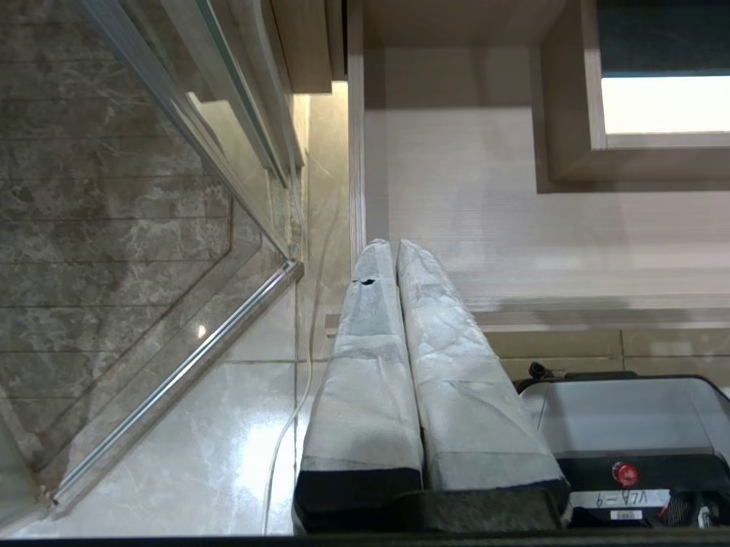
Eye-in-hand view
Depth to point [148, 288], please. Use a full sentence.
Measured from the camera, point [148, 288] is 31.8 inches away.
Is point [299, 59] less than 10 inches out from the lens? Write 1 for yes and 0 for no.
0
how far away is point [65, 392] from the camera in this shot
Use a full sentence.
Point [65, 392] lies at roughly 31.1 inches from the camera.
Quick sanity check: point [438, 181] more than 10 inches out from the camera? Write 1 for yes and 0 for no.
1
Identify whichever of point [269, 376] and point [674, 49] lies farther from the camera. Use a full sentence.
Of point [269, 376] and point [674, 49], the one sitting further away is point [269, 376].
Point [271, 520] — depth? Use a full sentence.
The estimated depth of point [271, 520] from the camera is 30.7 inches.
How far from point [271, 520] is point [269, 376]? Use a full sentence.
The Euclidean distance from point [269, 376] to point [271, 520] measures 9.0 inches.
